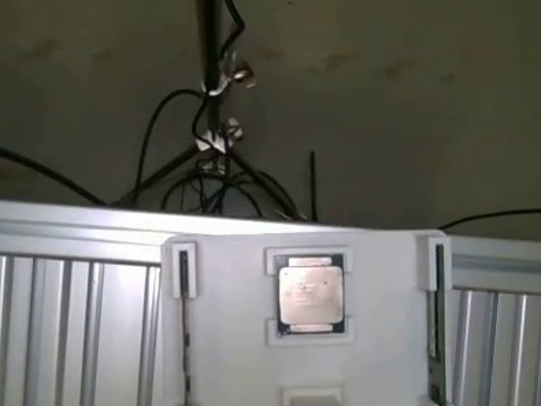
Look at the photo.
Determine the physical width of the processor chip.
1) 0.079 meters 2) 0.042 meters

2) 0.042 meters

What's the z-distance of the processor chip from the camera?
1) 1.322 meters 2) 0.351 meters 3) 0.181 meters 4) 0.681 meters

2) 0.351 meters

